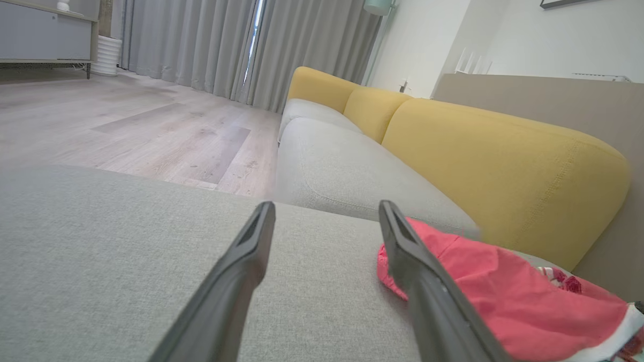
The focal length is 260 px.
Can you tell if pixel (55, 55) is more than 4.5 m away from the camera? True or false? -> False.
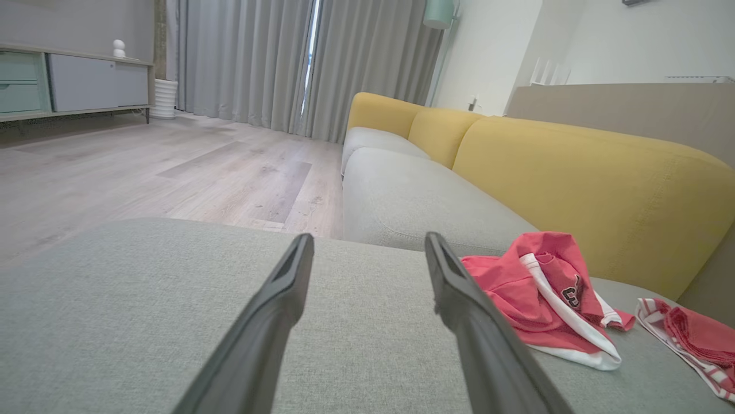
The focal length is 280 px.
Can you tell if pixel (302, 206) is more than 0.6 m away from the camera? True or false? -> True.
